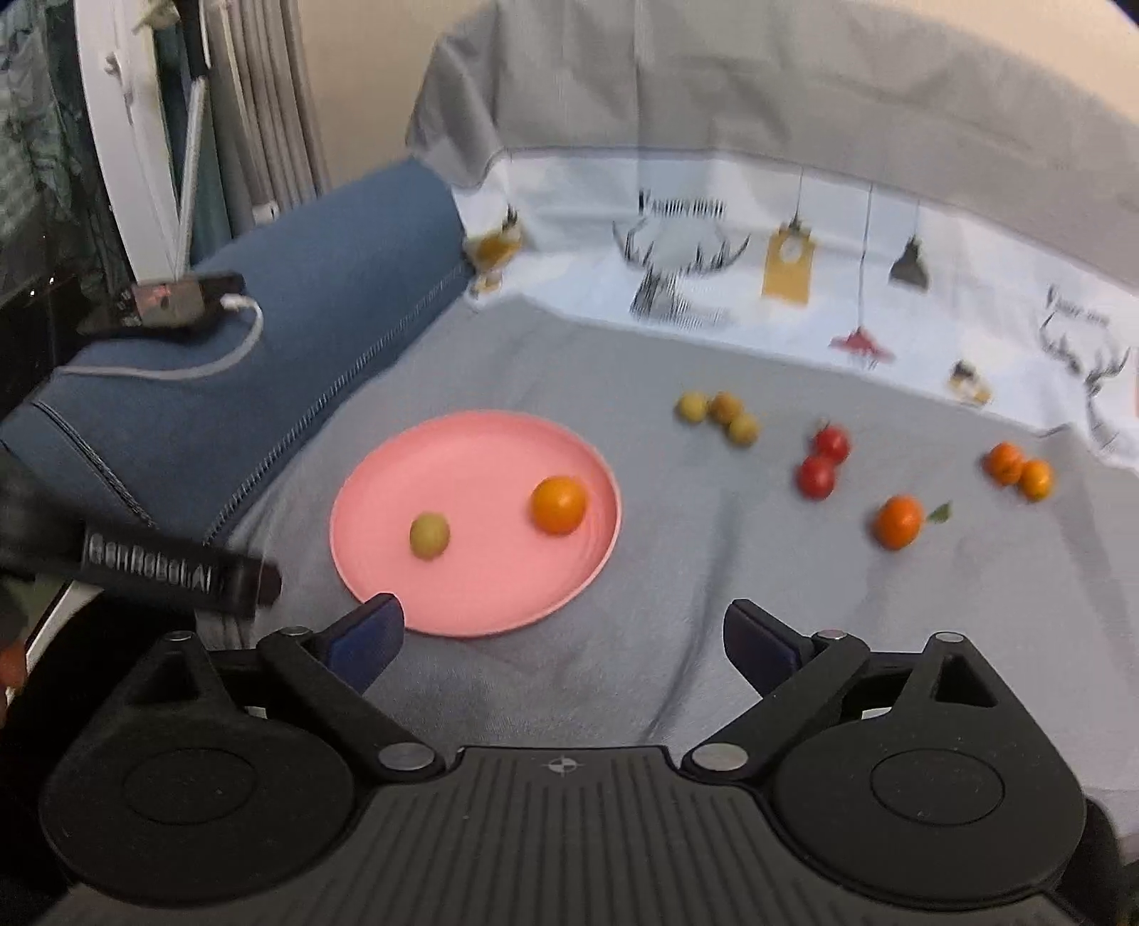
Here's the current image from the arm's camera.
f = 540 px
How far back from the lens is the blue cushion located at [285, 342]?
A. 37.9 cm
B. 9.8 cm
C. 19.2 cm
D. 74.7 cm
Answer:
A
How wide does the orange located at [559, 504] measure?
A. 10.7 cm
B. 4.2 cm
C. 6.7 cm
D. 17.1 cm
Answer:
B
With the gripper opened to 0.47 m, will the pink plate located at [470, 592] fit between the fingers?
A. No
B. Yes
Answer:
B
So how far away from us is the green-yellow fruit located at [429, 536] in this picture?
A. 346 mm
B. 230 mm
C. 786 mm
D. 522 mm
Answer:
A
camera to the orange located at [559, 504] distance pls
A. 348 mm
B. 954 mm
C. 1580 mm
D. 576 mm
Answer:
A
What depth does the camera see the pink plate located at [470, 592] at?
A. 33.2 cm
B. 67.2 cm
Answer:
A
